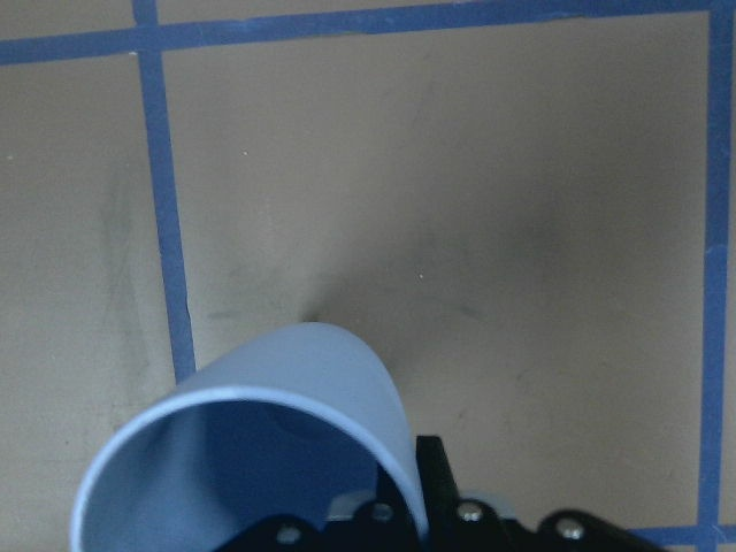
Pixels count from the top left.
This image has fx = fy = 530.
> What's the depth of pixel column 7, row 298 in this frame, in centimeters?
The distance from the camera to pixel column 7, row 298 is 23.9 cm.
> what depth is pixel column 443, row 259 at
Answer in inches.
The camera is separated from pixel column 443, row 259 by 9.1 in.
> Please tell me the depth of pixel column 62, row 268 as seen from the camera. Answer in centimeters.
The estimated depth of pixel column 62, row 268 from the camera is 23.7 cm.
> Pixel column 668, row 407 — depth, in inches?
Pixel column 668, row 407 lies at roughly 9.5 in from the camera.
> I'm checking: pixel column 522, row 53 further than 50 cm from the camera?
no
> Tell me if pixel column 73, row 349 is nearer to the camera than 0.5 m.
yes
